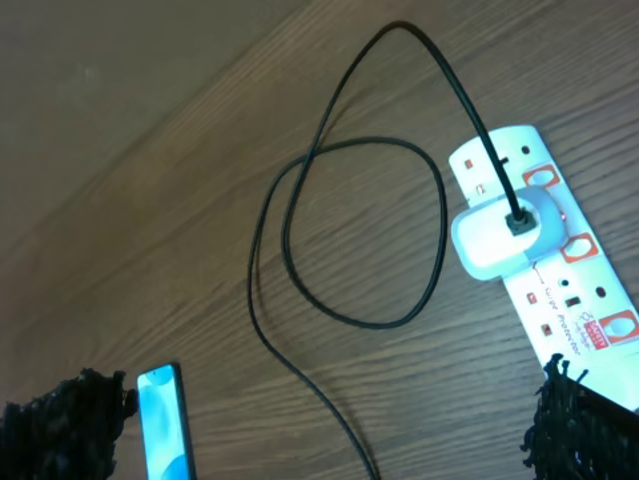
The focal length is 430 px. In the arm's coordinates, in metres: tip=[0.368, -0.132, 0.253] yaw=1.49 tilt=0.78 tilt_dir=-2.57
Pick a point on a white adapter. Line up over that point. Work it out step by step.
White adapter: pixel (495, 234)
Spot straight below the gripper: (517, 336)
Error right in the picture ~ -0.002 m
Error up in the picture ~ 0.068 m
Picture right, in the arm's axes = (cos(yaw), sin(yaw)) = (cos(1.49), sin(1.49)) = (0.081, 0.997)
Picture up, in the arm's axes = (-sin(yaw), cos(yaw)) = (-0.997, 0.081)
Move = error right * picture right + error up * picture up = -0.002 * (0.081, 0.997) + 0.068 * (-0.997, 0.081) = (-0.068, 0.004) m
Goal = tip + move = (0.368, -0.132) + (-0.068, 0.004) = (0.300, -0.128) m
Length of the move = sqrt((-0.068)**2 + 0.004**2) = 0.068 m
Already lined up (within 0.02 m)? 0.068 >= 0.02, so no
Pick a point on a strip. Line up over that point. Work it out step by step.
Strip: pixel (571, 300)
Spot straight below the gripper: (517, 336)
Error right in the picture ~ 0.038 m
Error up in the picture ~ 0.025 m
Picture right, in the arm's axes = (cos(yaw), sin(yaw)) = (cos(1.49), sin(1.49)) = (0.081, 0.997)
Picture up, in the arm's axes = (-sin(yaw), cos(yaw)) = (-0.997, 0.081)
Move = error right * picture right + error up * picture up = 0.038 * (0.081, 0.997) + 0.025 * (-0.997, 0.081) = (-0.022, 0.040) m
Goal = tip + move = (0.368, -0.132) + (-0.022, 0.040) = (0.346, -0.092) m
Length of the move = sqrt((-0.022)**2 + 0.040**2) = 0.046 m
Already lined up (within 0.02 m)? 0.046 >= 0.02, so no
